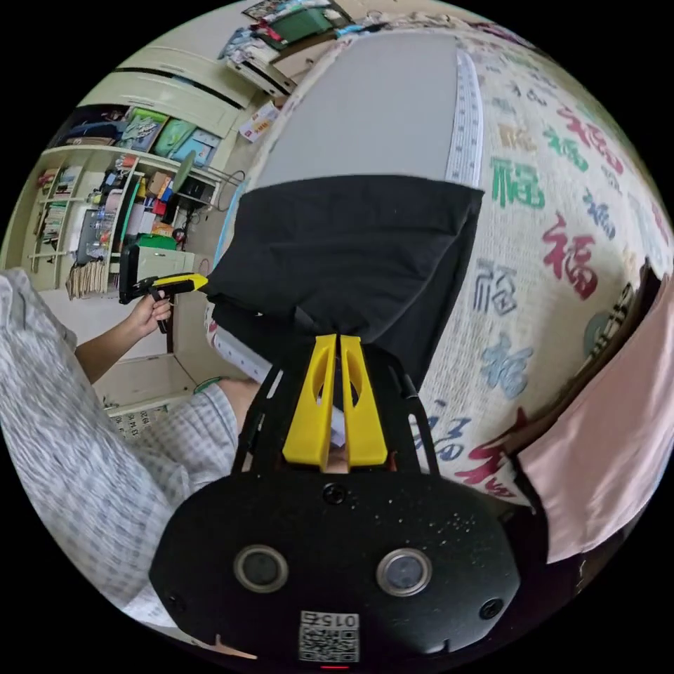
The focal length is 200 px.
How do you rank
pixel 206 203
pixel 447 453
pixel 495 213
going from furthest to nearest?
1. pixel 206 203
2. pixel 447 453
3. pixel 495 213

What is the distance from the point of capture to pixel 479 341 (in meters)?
0.205

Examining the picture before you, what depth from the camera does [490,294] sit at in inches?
7.52

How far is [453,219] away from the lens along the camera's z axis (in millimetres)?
188

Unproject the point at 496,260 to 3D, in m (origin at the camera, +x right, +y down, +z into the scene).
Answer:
(0.191, -0.101, 0.182)

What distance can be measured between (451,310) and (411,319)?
5.2 cm

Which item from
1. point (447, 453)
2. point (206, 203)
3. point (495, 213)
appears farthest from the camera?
point (206, 203)

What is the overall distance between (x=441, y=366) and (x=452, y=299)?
0.282 ft

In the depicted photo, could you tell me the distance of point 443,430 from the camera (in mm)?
241

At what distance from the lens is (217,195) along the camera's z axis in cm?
128.2

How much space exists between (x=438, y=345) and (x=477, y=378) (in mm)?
67

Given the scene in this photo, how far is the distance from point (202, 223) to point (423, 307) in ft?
7.093

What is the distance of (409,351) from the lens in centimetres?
24.7

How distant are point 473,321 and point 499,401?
10.8 centimetres

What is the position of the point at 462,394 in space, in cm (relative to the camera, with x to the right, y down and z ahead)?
(16.1, 6.5, 22.3)

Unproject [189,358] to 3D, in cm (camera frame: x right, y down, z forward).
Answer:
(-156.6, 14.9, 174.8)

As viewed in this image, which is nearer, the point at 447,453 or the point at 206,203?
the point at 447,453

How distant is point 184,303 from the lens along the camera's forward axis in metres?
1.711

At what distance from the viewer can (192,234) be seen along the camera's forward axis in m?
1.554

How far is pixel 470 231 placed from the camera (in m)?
0.191

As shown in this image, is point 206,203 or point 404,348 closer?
point 404,348

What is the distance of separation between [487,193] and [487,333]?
19.0 cm
